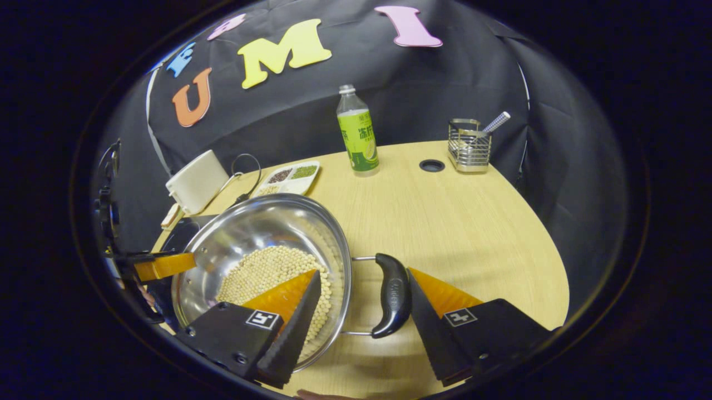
The estimated depth of the wooden table near x=445, y=221 from the camera is 229 mm.
The spot at pixel x=224, y=206 appears at a camera distance of 412 mm.
The 3D distance between the spot at pixel x=330, y=267 and the spot at pixel x=309, y=169 comes to 311 mm.
